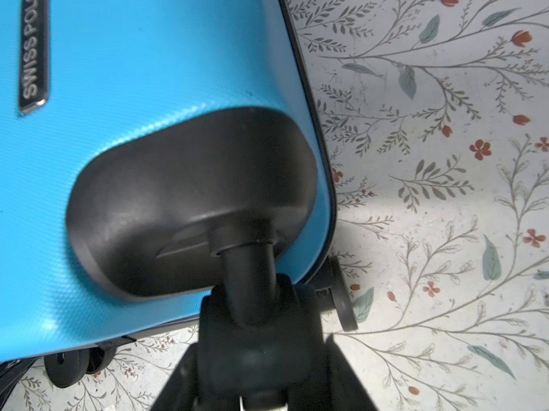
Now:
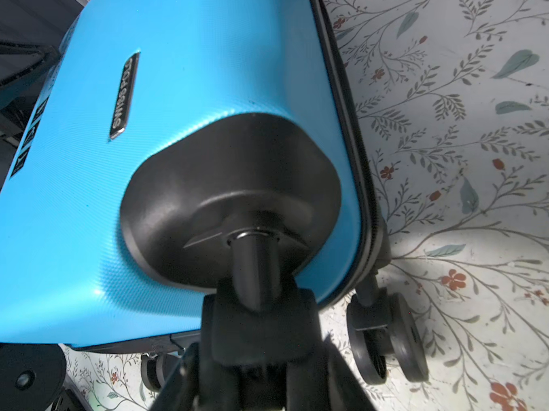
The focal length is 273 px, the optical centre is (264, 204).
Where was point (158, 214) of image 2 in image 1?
moved
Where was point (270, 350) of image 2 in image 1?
on the gripper
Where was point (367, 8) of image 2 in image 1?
hidden
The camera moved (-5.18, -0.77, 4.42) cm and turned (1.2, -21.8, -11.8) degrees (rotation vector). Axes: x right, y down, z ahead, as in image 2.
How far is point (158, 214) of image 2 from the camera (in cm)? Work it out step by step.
In image 1: it moved, so can't triangulate
Estimated depth ≈ 8.6 cm
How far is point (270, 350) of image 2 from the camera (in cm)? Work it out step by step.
In image 1: it moves with the camera, so can't triangulate
Estimated depth ≈ 7.3 cm
